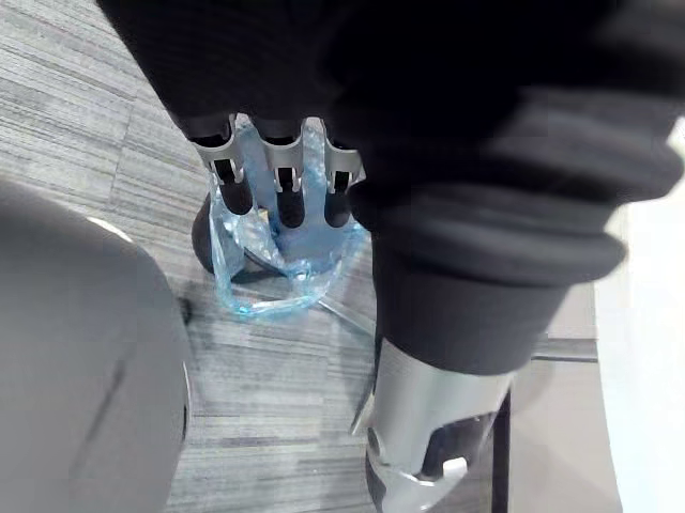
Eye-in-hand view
Q1. Where along the depth axis is point <522, 435>, counting from the camera? In cm, please.
A1. 97.3cm

Q2. Would you say point <597, 246> is behind point <185, 274>, depth-wise, from the camera's view? (yes/no)
A2. No

Q3. Give the 3D distance separating point <182, 172> and point <522, 435>. In cm, please.
A3. 113.0cm

Q4. Could you tell me how far apart point <185, 274> and point <366, 179> really are? In cm, please.
A4. 61.5cm

Q5. Camera-to-point <366, 179> range? In cm, please.
A5. 6.6cm

